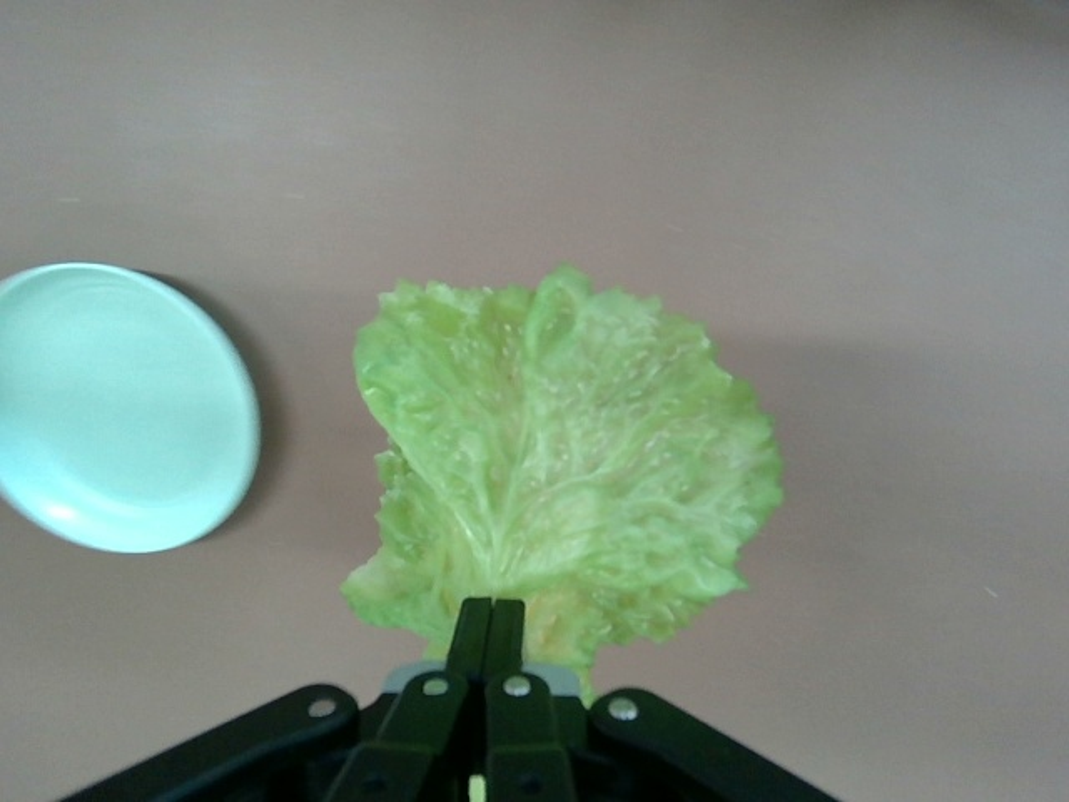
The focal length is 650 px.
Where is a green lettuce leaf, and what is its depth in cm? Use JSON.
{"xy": [577, 466], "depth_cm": 16.4}
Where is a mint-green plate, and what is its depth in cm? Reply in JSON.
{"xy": [131, 416], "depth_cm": 44.6}
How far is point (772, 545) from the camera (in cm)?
44.9
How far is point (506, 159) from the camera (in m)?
0.392
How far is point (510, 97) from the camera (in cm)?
38.3
